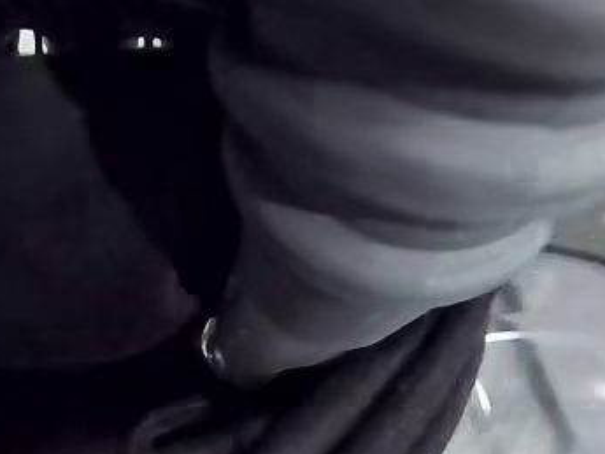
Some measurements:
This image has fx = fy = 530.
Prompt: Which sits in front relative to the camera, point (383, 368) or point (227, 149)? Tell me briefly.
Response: Closer: point (227, 149)

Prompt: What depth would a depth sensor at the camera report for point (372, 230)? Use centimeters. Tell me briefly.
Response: It's about 7.3 cm away.

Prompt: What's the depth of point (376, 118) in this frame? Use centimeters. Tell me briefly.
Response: 6.6 cm or so.

